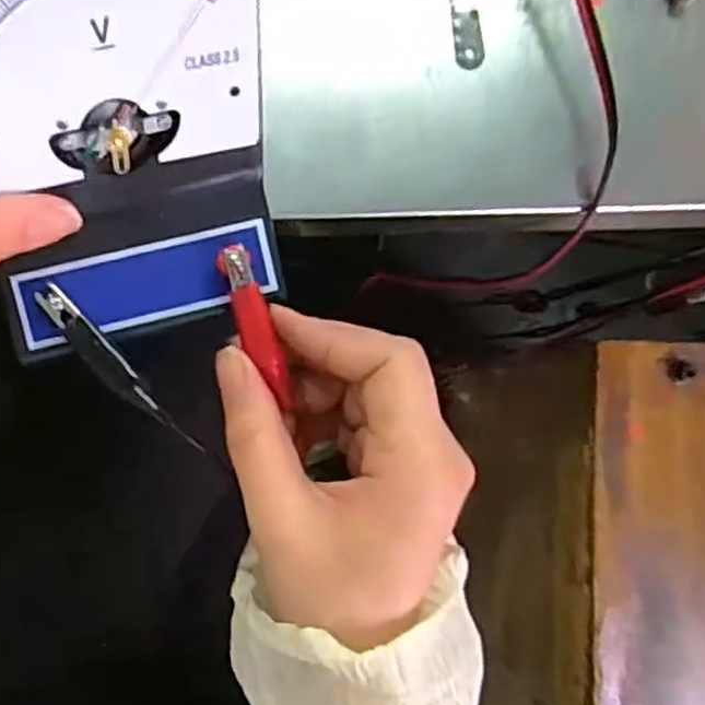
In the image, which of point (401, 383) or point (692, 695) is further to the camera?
point (692, 695)

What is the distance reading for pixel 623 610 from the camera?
0.458 meters

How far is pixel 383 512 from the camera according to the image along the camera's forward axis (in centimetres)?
23.8

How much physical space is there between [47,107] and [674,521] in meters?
0.416

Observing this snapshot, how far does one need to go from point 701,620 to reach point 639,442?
0.109 metres

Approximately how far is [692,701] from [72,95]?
46.6 cm

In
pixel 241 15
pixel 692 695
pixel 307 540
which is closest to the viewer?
pixel 241 15

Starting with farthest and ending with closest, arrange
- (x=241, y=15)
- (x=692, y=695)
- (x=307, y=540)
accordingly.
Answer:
(x=692, y=695) → (x=307, y=540) → (x=241, y=15)

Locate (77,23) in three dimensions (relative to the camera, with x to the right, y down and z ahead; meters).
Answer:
(-0.076, -0.090, 0.198)

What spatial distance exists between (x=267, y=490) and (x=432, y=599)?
0.228 ft

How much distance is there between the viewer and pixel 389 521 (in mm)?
238

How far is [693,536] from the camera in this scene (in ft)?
1.581

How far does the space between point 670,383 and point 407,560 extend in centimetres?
28.0

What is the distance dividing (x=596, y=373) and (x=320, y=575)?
0.269m

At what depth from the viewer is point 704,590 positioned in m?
0.479

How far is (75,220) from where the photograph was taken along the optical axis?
0.752 feet

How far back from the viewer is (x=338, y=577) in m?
0.241

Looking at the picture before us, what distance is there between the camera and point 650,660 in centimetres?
46.5

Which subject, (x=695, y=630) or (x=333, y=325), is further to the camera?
(x=695, y=630)

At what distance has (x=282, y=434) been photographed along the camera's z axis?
250 mm

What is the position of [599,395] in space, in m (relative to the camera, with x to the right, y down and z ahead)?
(0.131, 0.025, 0.459)

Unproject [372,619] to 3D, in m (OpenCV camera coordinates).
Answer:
(0.004, 0.086, 0.245)
